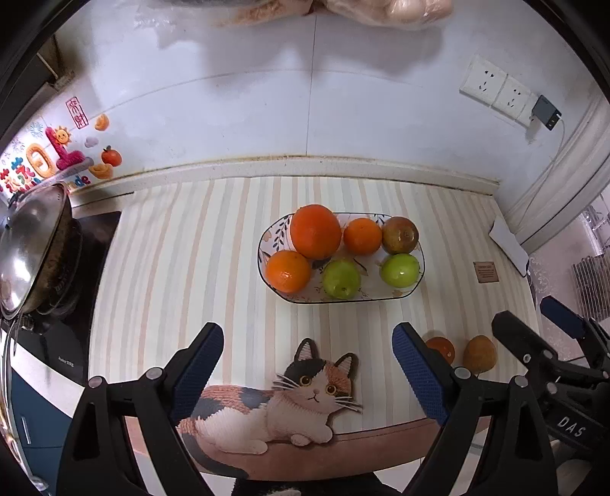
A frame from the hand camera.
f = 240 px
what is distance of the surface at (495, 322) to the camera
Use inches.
About 4.2 inches.

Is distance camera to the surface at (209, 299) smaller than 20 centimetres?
No.

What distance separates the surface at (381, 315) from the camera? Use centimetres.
About 35.4 centimetres.

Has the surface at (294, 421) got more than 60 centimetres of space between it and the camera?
No.

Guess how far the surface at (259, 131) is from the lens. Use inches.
About 15.1 inches.

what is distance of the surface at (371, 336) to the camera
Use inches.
About 13.3 inches.

